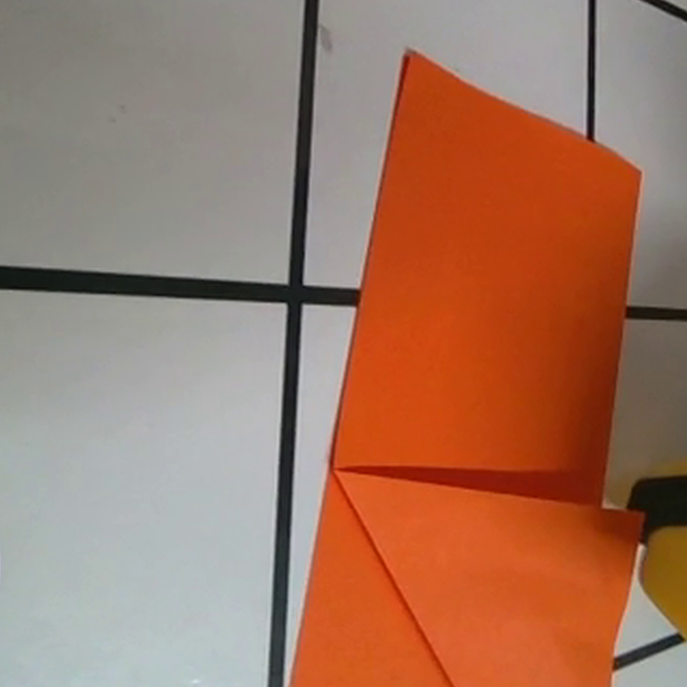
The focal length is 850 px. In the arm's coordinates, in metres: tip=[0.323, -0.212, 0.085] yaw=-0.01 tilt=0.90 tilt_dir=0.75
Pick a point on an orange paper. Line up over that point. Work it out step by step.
Orange paper: at (469, 576)
Spot straight below the gripper: (109, 448)
Gap right in the picture ≈ 0.090 m
Gap up in the picture ≈ -0.040 m
Picture right, in the arm's axes = (cos(yaw), sin(yaw)) = (cos(-0.01), sin(-0.01)) = (1.000, -0.010)
Picture up, in the arm's axes = (-sin(yaw), cos(yaw)) = (0.010, 1.000)
Move = gap right × picture right + gap up × picture up = 0.090 × (1.000, -0.010) + (-0.040) × (0.010, 1.000) = (0.090, -0.041) m
Goal = tip + move = (0.323, -0.212) + (0.090, -0.041) = (0.413, -0.253) m
Length of the move = √(0.090² + (-0.041)²) = 0.099 m
Lined up before moving (within 0.02 m)? 0.099 ≥ 0.02, so no
